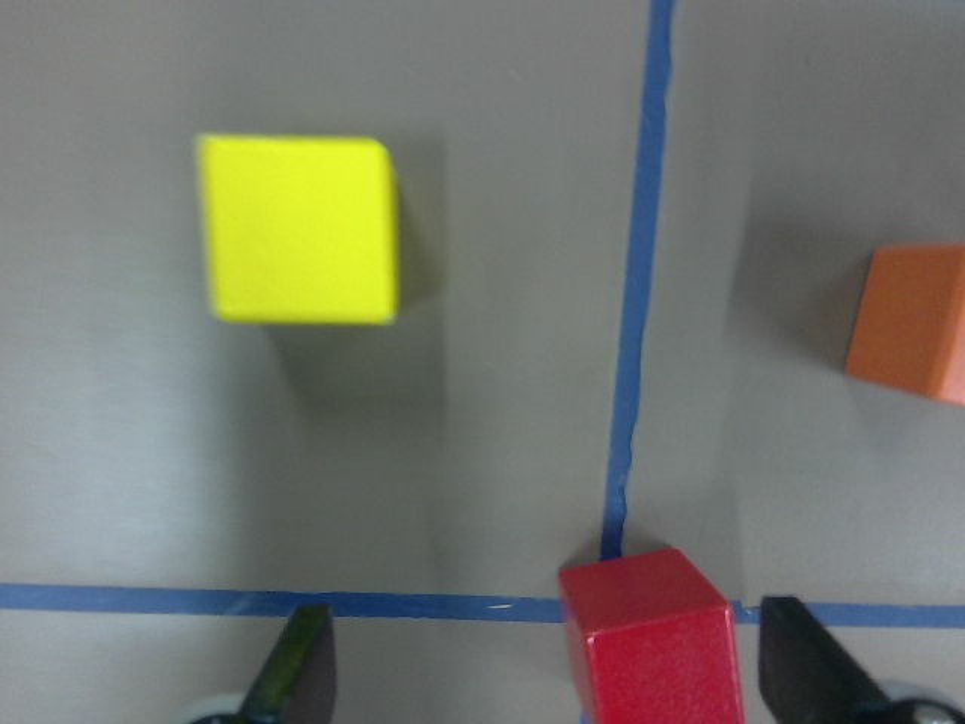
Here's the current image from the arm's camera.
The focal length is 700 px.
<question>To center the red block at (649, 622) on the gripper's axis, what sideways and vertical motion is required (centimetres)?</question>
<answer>3.8 centimetres right, then 3.1 centimetres down</answer>
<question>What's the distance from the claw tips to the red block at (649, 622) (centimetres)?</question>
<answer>roughly 7.6 centimetres</answer>
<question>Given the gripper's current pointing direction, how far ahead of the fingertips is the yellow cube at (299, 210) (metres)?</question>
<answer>roughly 0.044 metres</answer>
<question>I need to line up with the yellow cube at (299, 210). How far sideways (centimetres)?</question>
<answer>6.5 centimetres left</answer>
